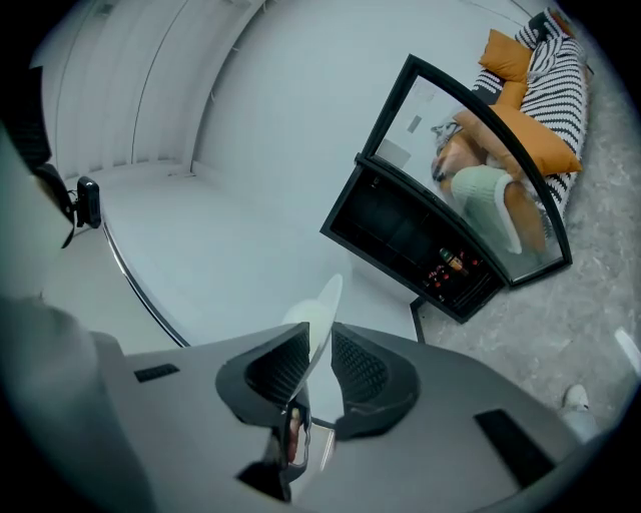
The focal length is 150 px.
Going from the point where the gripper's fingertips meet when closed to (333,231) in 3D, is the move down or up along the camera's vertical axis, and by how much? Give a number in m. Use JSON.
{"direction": "up", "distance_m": 0.151}

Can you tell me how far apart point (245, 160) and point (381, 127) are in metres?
1.21

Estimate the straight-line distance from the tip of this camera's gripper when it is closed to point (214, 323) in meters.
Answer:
0.61

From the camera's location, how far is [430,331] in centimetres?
90.1

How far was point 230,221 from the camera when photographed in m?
1.02

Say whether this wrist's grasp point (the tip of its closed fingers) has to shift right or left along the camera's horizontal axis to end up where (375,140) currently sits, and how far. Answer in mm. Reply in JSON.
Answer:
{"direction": "right", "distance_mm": 182}

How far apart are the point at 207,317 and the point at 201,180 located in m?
1.58

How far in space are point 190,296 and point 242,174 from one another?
3.698 feet

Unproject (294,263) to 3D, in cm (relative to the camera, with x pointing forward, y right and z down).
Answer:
(98.9, -17.2, 6.5)

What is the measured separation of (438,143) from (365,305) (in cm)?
114.6

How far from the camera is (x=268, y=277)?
80.4 cm

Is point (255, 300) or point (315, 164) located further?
point (315, 164)

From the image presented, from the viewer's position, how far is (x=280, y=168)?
1.09 meters

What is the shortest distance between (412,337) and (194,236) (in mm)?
1558

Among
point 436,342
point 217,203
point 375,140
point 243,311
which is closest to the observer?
point 375,140

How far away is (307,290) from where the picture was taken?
85.5 centimetres

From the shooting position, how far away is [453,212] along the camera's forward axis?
1.524 feet

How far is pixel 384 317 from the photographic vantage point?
0.94m

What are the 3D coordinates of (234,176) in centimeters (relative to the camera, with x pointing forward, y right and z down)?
(122.1, -80.5, -71.4)

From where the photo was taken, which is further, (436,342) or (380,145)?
(436,342)

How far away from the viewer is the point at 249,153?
1100 millimetres

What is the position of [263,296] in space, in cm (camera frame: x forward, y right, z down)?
(69.8, -27.8, 20.9)

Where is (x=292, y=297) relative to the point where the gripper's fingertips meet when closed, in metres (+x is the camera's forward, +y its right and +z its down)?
(0.665, -0.141, 0.177)

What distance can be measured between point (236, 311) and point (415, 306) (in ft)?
4.39

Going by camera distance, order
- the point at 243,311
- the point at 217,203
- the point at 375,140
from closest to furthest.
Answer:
1. the point at 375,140
2. the point at 243,311
3. the point at 217,203

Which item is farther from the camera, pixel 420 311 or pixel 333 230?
pixel 420 311

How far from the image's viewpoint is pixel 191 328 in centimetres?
43.3
